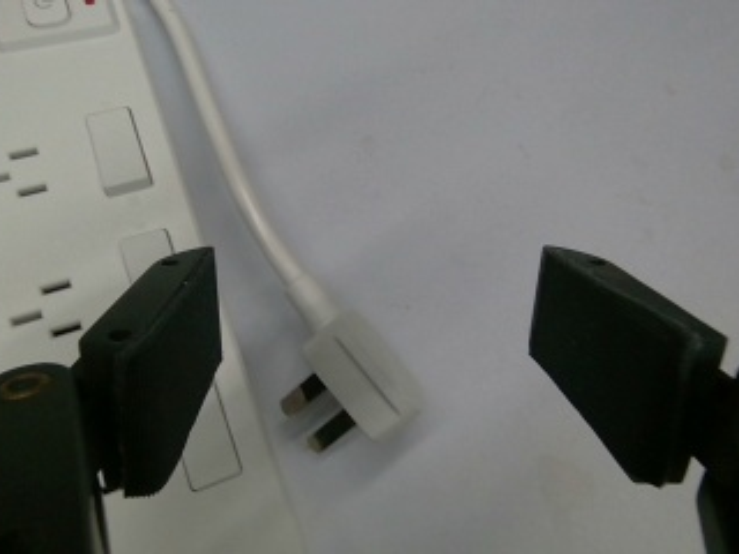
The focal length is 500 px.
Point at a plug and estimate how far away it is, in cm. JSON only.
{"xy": [363, 375], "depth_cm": 13.8}
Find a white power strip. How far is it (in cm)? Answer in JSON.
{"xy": [26, 201], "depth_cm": 14.7}
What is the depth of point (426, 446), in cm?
16.8
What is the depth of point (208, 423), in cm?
13.7
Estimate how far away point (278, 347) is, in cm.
17.0
